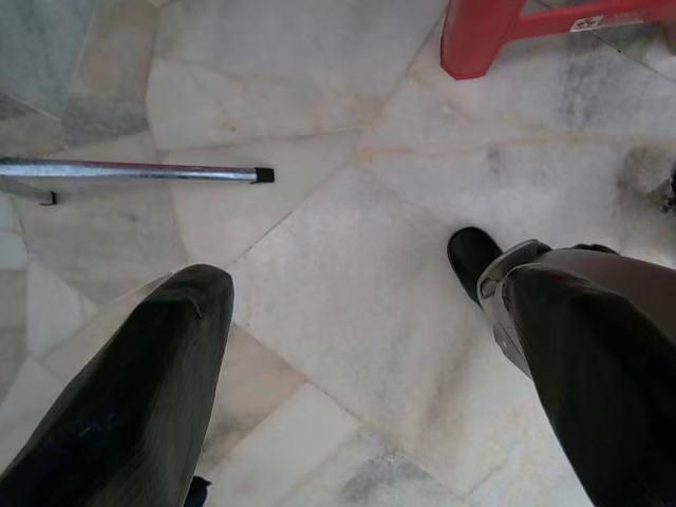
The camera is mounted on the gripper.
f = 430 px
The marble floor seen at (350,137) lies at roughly 0.626 m from the camera.
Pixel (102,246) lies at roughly 0.716 m from the camera.
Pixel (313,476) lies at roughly 0.679 m from the camera.
